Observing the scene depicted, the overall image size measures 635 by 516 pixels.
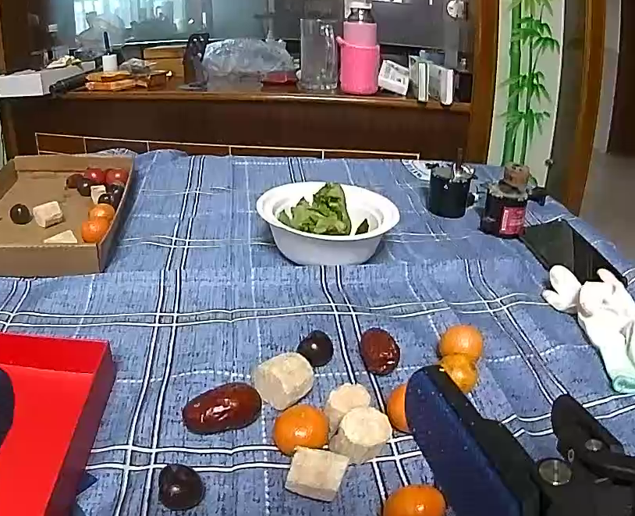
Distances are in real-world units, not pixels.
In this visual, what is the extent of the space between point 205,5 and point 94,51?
329 millimetres

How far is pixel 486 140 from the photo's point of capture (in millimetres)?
959

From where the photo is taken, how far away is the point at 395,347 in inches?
14.25

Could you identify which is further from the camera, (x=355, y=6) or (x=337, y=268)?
(x=355, y=6)

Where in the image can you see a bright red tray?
(89,393)

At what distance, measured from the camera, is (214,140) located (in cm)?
98.5

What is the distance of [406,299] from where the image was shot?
460mm

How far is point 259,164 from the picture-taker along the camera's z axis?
0.74 m

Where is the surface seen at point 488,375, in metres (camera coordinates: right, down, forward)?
(0.140, 0.093, 0.361)

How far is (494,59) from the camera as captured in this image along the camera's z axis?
2.882 feet

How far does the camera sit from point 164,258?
0.49 metres

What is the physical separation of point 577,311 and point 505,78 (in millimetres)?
765

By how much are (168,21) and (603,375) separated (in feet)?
3.88

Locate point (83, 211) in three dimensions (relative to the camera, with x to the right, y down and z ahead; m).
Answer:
(-0.303, -0.060, 0.571)

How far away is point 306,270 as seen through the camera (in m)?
0.47

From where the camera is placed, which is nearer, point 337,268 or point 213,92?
point 337,268

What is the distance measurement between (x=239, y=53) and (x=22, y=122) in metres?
0.62

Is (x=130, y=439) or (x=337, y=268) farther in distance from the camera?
(x=337, y=268)
